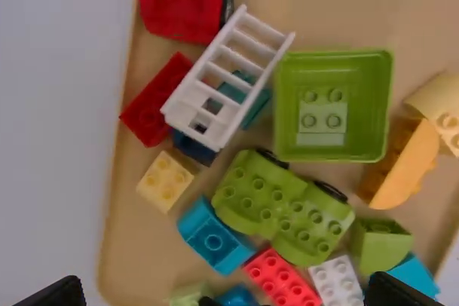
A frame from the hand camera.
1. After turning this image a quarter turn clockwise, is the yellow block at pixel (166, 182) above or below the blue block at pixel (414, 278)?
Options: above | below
above
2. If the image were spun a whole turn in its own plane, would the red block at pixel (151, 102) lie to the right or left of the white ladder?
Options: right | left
left
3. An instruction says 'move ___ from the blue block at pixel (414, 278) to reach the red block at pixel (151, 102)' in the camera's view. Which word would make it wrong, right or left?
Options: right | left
right
